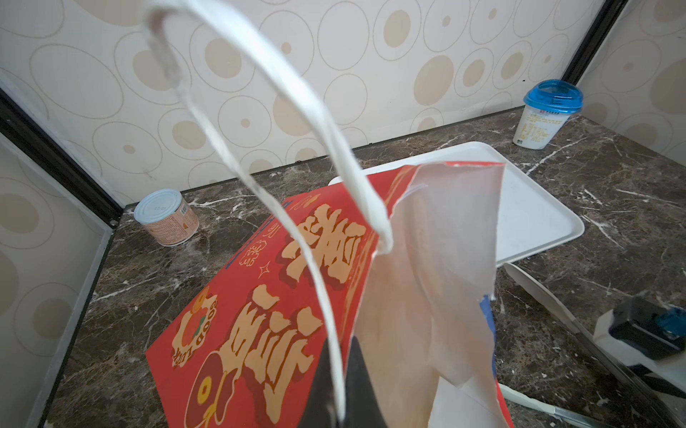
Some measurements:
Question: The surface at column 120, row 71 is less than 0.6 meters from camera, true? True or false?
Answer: True

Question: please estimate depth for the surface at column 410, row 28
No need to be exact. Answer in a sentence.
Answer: In this image, the depth of the surface at column 410, row 28 is roughly 0.48 meters.

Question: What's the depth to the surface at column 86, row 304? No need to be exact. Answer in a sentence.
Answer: The surface at column 86, row 304 has a depth from the camera of 0.42 meters.

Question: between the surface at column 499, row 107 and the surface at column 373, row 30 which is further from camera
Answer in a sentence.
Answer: Of the two, the surface at column 499, row 107 and the surface at column 373, row 30, the farther is the surface at column 499, row 107.

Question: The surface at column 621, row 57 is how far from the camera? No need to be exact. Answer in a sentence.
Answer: The camera is separated from the surface at column 621, row 57 by 0.58 meters.

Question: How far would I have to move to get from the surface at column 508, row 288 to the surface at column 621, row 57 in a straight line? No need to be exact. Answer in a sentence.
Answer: The surface at column 508, row 288 and the surface at column 621, row 57 are 0.67 meters apart.

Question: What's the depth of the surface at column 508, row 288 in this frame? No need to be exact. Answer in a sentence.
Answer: The surface at column 508, row 288 lies at roughly 0.35 meters from the camera.

